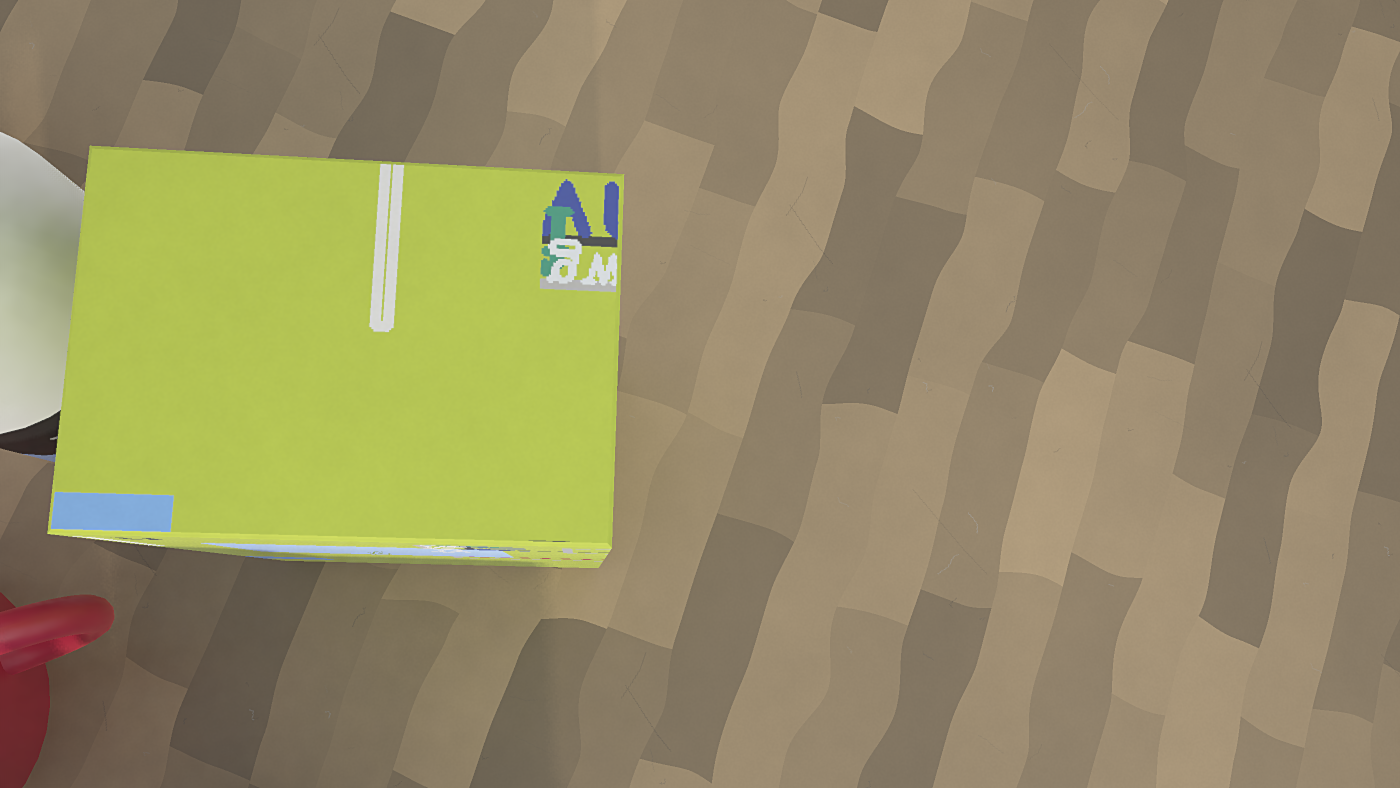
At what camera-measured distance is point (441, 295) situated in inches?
8.40

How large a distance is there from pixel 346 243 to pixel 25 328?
0.066 metres

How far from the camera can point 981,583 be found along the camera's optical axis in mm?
384

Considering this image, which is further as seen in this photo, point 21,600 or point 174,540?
point 21,600

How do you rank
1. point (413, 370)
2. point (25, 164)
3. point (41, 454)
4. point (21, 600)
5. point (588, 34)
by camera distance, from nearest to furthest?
point (413, 370) → point (25, 164) → point (41, 454) → point (21, 600) → point (588, 34)

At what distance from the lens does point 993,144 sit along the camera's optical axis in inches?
16.09

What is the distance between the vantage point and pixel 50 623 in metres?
0.292

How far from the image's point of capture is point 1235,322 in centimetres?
40.7

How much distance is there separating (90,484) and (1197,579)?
0.326 m

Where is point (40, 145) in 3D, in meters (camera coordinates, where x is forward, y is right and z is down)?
(0.378, -0.205, -0.077)

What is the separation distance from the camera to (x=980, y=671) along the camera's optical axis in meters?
0.380

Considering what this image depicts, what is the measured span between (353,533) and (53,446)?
11.3cm

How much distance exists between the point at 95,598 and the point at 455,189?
170 millimetres

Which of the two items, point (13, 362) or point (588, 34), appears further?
point (588, 34)

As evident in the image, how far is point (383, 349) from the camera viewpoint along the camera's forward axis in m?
0.211

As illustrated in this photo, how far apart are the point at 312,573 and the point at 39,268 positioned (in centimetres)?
16.0

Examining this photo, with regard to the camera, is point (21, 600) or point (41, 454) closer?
point (41, 454)

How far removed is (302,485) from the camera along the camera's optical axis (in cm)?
20.6

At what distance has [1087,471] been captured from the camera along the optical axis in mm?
393

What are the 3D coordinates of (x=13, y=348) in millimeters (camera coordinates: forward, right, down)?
(226, -127, -8)

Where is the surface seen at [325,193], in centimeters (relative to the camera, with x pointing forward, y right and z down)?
(21.4, -6.6, -3.5)

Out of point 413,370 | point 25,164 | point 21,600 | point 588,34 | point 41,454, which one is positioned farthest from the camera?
point 588,34

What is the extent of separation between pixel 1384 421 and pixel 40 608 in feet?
1.332
